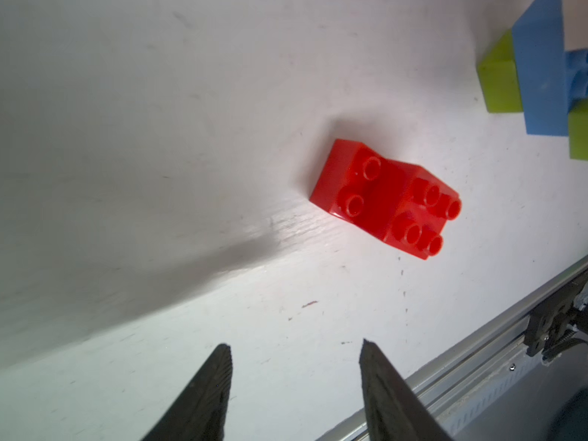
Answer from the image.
For the blue brick and the tabletop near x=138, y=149, which is farther from the camera? Answer: the blue brick
How long do you think one of the red bricks is? Answer: 6.1 cm
Say the depth of the red bricks. Answer: 10.7 cm
